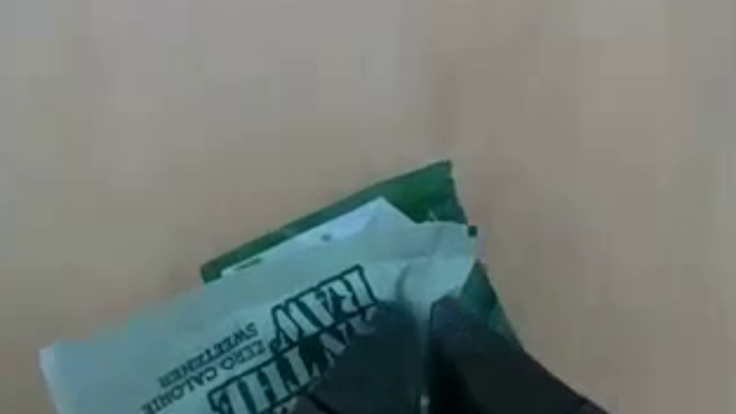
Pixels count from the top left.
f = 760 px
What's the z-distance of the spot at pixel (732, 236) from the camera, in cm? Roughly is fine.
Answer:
12 cm
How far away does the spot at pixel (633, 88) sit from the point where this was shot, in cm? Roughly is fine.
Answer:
12 cm
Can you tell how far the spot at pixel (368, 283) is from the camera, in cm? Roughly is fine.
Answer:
11 cm
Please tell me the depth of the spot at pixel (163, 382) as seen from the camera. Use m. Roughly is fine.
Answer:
0.10 m
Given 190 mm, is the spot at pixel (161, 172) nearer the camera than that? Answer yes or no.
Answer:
yes
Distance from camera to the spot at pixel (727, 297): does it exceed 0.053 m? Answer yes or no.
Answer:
yes
